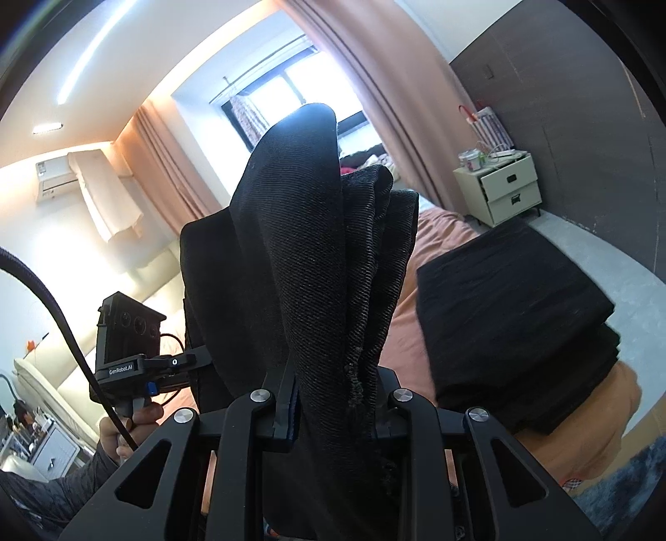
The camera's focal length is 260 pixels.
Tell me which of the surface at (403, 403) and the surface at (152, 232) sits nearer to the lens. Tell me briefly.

The surface at (403, 403) is nearer the lens.

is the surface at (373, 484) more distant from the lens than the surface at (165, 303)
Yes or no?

no

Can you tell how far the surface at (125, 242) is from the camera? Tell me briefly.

Roughly 4.3 ft.

